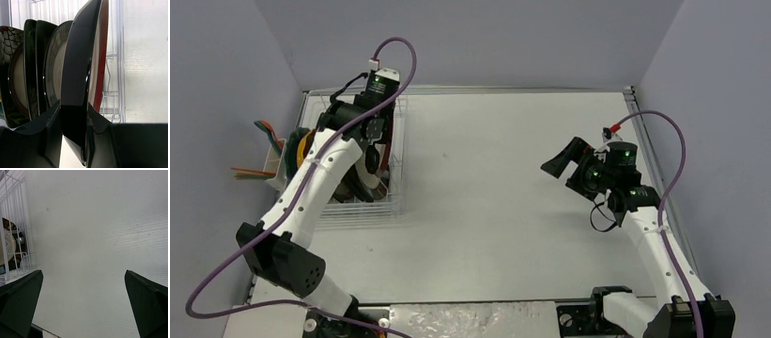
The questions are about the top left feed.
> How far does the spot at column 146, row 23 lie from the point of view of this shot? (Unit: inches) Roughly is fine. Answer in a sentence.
In camera coordinates, the spot at column 146, row 23 has a depth of 14 in.
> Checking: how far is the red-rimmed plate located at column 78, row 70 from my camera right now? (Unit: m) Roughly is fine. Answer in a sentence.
The red-rimmed plate located at column 78, row 70 lies at roughly 0.10 m from the camera.
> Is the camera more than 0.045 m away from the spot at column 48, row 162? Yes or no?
yes
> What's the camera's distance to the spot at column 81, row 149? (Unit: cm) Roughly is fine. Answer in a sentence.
The camera is separated from the spot at column 81, row 149 by 11 cm.
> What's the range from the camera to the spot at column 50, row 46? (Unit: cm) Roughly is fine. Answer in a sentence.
The estimated depth of the spot at column 50, row 46 from the camera is 20 cm.
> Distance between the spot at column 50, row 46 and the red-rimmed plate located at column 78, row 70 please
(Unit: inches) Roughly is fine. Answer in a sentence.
In the real scene, the spot at column 50, row 46 and the red-rimmed plate located at column 78, row 70 are separated by 5 in, point to point.
